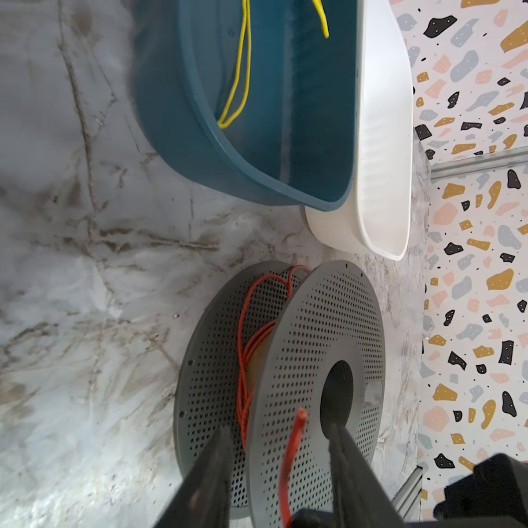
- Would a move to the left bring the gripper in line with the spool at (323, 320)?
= No.
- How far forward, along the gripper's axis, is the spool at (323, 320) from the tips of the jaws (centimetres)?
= 10.7
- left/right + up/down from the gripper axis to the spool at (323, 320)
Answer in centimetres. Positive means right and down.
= 2.9, 2.7
